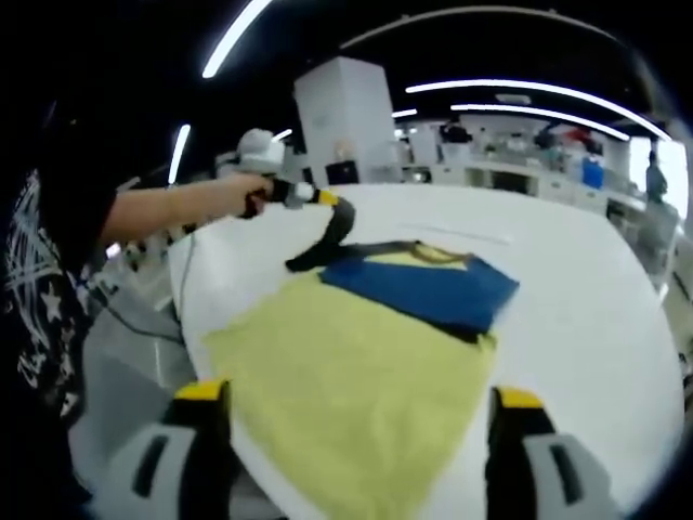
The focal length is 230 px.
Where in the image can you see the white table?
[585, 325]

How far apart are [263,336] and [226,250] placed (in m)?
0.56

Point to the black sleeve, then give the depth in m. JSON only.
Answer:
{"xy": [329, 233], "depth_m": 0.411}

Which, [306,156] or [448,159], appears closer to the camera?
[448,159]

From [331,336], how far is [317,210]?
2.436ft

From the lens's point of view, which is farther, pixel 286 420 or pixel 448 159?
pixel 448 159

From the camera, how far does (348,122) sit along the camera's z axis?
2354 mm

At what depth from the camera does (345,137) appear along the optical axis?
249.2 centimetres

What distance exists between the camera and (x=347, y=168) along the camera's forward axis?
2574mm

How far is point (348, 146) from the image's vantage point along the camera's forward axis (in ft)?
8.37

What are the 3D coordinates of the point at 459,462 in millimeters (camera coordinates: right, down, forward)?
(85, 148, 127)

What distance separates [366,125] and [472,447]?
3251 millimetres

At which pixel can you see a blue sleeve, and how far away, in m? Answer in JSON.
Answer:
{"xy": [422, 287], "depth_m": 0.333}

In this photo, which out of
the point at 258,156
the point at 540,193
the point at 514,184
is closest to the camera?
the point at 258,156

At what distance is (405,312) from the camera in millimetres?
301

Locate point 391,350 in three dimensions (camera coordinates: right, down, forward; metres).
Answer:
(0.041, 0.080, 0.251)

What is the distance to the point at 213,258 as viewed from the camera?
68.1 centimetres

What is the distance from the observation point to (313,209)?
0.96 m

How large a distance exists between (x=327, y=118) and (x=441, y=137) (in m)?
1.50

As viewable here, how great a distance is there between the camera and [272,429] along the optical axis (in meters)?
0.18
